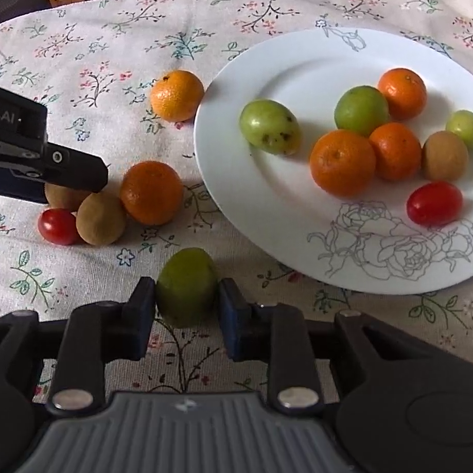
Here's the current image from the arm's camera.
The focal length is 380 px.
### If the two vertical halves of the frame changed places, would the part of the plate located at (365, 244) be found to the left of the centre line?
yes

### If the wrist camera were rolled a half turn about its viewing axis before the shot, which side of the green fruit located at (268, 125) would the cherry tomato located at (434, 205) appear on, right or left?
left

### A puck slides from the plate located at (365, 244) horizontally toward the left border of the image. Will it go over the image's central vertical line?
yes

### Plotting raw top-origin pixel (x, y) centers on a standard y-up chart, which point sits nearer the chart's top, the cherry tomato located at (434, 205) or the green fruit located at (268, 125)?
the cherry tomato

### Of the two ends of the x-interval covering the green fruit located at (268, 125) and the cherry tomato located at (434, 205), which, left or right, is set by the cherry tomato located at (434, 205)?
right

